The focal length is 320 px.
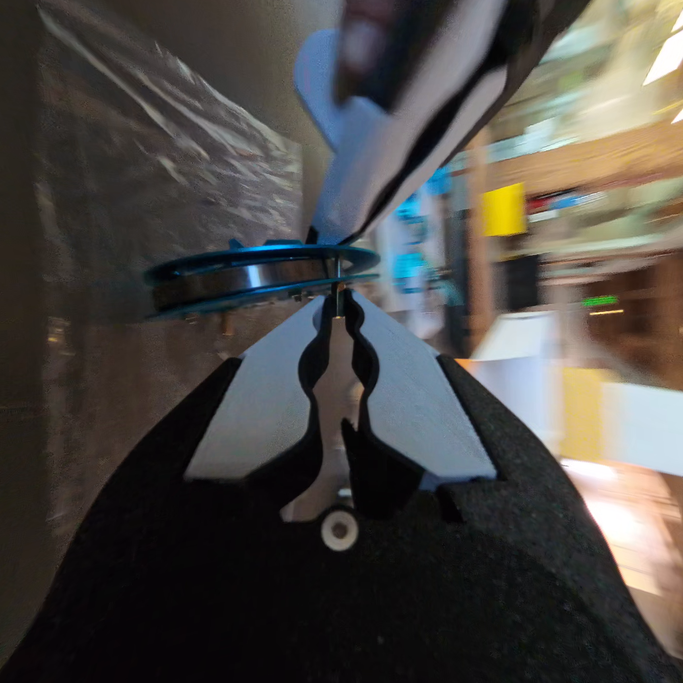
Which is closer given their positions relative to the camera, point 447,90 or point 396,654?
point 396,654

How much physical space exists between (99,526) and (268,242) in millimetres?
154

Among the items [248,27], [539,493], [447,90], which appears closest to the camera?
[539,493]

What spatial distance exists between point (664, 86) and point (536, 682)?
5.48 m

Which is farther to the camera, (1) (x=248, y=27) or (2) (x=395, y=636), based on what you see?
(1) (x=248, y=27)

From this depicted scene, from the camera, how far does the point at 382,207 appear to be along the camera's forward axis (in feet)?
0.44

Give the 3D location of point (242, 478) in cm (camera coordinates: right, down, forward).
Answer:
(-2.0, 2.7, 6.5)

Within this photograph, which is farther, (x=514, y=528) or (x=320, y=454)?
(x=320, y=454)

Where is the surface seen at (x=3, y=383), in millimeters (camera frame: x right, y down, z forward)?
(-137, 17, 132)

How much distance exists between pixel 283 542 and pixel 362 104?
0.11 metres

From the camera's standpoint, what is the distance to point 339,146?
10.6 centimetres

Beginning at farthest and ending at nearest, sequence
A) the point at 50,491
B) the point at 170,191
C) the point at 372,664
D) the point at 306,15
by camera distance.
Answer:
1. the point at 306,15
2. the point at 170,191
3. the point at 50,491
4. the point at 372,664

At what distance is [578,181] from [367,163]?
270.7 centimetres

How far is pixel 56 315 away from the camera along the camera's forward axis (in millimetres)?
144

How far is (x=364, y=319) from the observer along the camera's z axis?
112 mm

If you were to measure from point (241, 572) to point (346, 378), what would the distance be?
311 millimetres

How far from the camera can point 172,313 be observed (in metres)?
0.13

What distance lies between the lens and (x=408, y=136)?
105mm

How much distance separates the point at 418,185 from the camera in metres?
0.14

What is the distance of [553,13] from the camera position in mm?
100

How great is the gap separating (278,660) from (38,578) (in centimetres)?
17.4

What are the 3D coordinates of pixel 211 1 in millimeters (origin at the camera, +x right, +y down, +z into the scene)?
(-86, -225, 201)

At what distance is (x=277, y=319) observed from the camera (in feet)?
0.87
